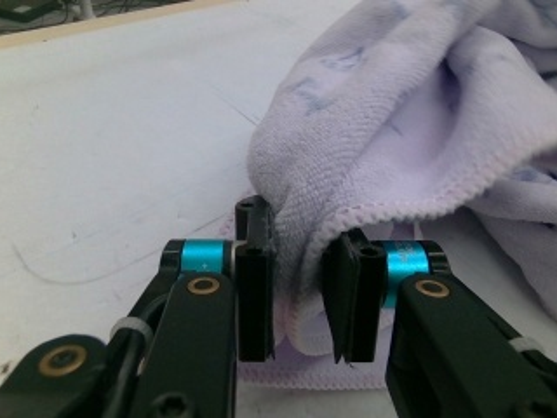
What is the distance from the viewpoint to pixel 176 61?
28.4cm

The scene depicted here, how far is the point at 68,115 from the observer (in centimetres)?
22.3

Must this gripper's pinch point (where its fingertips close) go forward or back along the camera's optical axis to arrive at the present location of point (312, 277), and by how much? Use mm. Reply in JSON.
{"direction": "back", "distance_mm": 21}

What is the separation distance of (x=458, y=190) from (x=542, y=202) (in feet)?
0.239

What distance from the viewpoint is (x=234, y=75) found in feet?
0.913

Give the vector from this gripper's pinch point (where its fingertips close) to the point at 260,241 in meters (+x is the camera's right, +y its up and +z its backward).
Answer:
(-0.007, 0.001, 0.035)

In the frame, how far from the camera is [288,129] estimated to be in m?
0.102

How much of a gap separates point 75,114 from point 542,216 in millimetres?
244

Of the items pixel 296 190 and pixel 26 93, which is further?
pixel 26 93

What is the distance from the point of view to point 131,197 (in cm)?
18.4

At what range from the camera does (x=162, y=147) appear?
0.213 metres

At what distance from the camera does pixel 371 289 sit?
0.077 metres

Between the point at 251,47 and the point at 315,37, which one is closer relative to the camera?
the point at 251,47

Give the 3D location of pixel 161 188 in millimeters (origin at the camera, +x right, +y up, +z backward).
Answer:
(-60, 10, -191)

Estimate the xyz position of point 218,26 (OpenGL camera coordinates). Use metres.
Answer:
(-0.055, 0.164, -0.337)

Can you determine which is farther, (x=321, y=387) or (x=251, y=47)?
(x=251, y=47)

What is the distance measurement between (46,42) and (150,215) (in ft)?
0.678

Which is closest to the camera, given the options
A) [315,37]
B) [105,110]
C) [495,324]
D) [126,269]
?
[495,324]

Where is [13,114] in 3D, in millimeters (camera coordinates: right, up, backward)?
(-161, 57, -218)

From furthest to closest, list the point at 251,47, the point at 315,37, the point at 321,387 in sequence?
the point at 315,37 > the point at 251,47 > the point at 321,387

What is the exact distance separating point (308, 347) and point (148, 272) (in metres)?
0.084

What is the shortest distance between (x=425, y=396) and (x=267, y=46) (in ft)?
1.009

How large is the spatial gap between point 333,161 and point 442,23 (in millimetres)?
53

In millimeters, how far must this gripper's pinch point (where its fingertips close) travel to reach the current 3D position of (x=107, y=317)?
81

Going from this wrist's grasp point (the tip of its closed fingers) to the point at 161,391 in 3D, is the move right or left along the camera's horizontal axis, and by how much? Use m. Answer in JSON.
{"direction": "left", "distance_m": 0.018}

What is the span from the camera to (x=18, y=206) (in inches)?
6.76

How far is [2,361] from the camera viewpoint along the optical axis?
0.410ft
